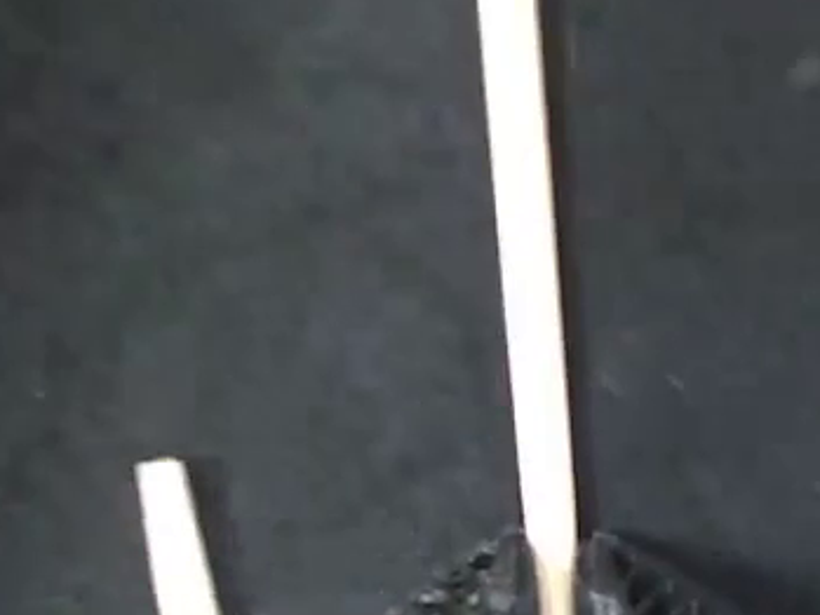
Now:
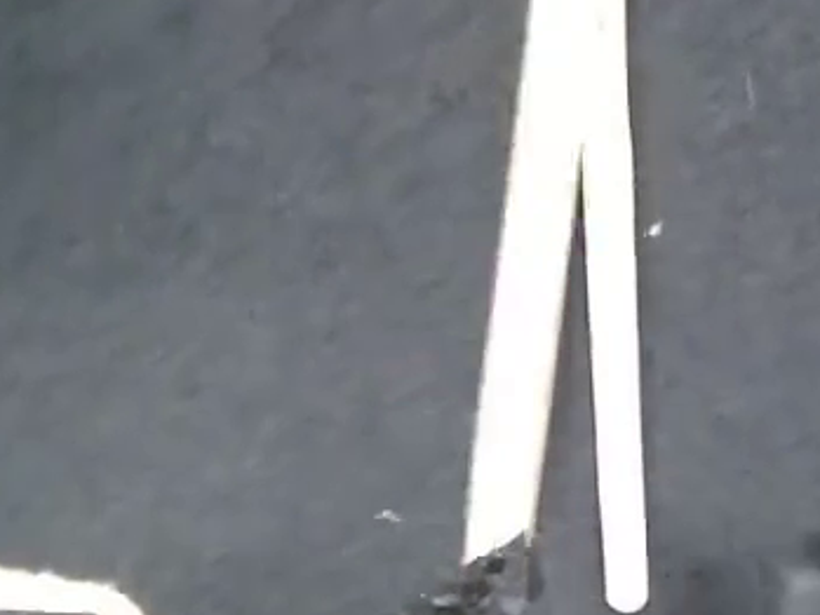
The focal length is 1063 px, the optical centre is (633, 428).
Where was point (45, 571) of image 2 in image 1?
out of view
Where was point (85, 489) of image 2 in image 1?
out of view
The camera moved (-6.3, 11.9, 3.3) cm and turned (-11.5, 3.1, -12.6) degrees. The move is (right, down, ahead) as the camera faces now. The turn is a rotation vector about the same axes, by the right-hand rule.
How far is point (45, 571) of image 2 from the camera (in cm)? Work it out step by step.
In image 1: out of view, so can't triangulate
Depth ≈ 14.3 cm
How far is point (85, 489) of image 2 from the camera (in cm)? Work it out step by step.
In image 1: out of view, so can't triangulate
Depth ≈ 13.9 cm
